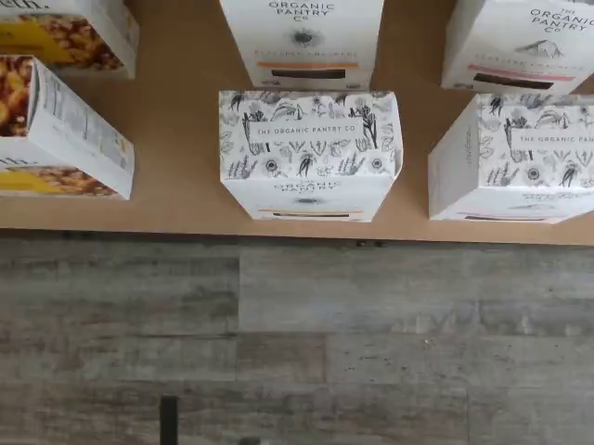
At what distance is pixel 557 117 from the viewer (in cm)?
37.4

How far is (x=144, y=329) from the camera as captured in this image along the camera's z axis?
61.9 cm

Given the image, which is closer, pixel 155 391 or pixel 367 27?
pixel 367 27

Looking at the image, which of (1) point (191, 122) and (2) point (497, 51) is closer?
(2) point (497, 51)

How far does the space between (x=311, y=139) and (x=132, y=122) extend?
0.897 feet

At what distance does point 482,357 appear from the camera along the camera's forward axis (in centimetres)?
60.2

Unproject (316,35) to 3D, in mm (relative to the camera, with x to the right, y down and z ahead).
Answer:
(9, -160, 456)

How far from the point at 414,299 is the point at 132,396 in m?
0.324

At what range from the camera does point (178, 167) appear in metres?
0.567

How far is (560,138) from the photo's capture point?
37.2 cm

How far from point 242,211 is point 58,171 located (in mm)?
177

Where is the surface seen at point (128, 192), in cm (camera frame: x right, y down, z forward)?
(-17.6, -4.0, 55.8)

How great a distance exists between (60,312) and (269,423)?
0.261 m

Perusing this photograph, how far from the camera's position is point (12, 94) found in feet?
1.211

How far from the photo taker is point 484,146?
375 mm

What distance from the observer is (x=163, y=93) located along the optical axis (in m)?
0.577

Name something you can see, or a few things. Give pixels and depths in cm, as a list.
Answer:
- white box (311, 153): 37.5 cm
- bottom shelf (177, 198): 56.3 cm

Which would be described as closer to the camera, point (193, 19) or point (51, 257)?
point (193, 19)
